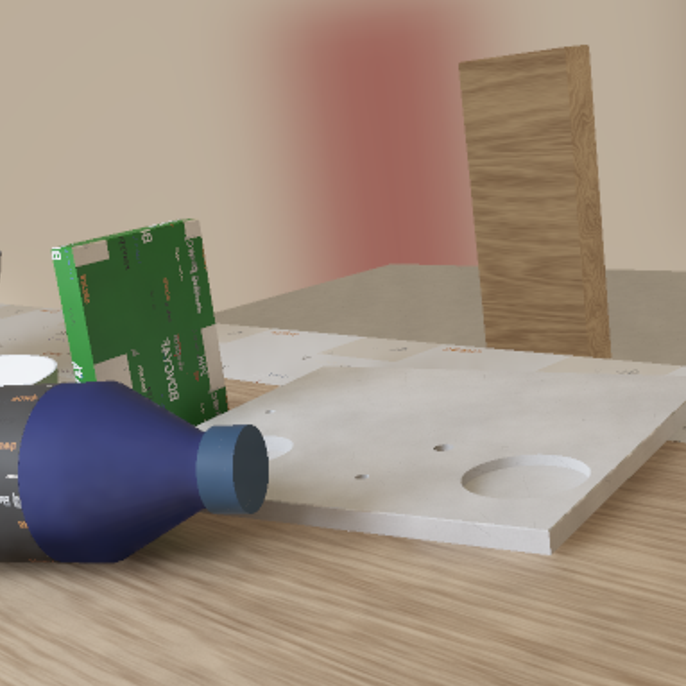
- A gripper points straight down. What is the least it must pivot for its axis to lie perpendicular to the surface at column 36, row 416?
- 34°
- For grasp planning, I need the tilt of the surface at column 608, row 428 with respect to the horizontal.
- 0°
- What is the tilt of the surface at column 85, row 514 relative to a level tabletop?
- 82°
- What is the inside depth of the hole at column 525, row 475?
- 0.4 cm
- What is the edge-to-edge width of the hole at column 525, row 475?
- 4.6 cm
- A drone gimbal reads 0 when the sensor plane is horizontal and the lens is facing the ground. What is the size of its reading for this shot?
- 78°
